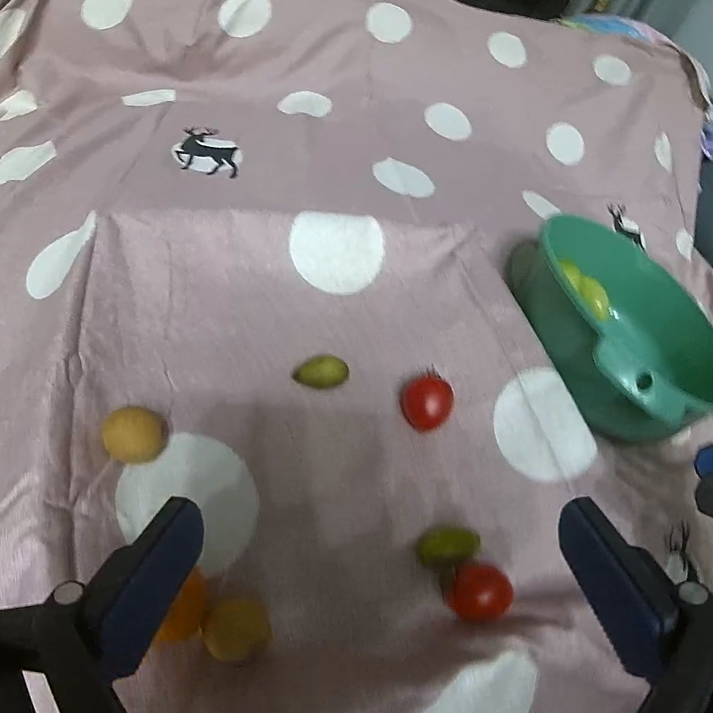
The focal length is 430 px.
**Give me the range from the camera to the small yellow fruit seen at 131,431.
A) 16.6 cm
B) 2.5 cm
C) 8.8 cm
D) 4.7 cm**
A) 16.6 cm

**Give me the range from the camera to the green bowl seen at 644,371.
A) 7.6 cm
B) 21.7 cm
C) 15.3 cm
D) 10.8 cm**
B) 21.7 cm

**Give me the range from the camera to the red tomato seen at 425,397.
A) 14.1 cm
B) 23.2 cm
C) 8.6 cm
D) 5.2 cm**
B) 23.2 cm

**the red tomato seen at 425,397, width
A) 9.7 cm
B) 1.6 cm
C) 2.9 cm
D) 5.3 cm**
C) 2.9 cm

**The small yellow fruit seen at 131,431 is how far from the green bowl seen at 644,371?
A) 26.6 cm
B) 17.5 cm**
A) 26.6 cm

